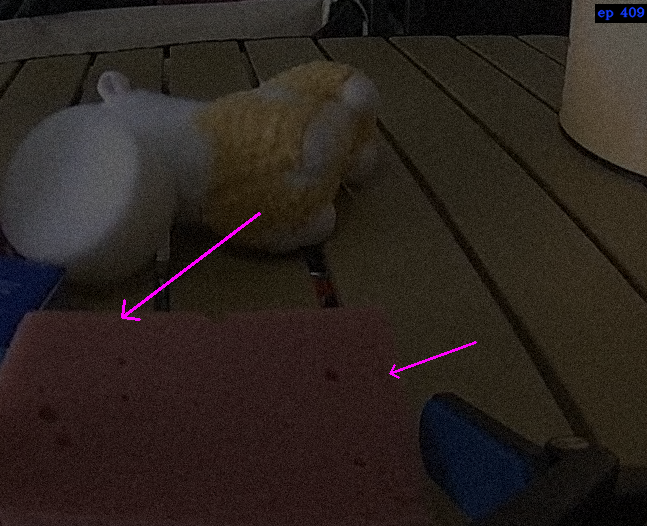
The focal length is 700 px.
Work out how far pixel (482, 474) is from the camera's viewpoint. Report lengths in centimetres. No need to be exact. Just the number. 11
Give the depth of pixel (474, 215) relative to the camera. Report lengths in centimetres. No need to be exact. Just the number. 30
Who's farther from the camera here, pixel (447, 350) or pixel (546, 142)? pixel (546, 142)
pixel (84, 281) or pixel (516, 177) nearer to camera pixel (84, 281)
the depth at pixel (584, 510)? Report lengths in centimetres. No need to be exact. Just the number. 8
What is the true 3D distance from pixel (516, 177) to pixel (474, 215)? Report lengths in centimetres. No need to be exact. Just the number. 5
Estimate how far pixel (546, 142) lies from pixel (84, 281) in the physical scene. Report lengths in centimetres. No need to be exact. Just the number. 26
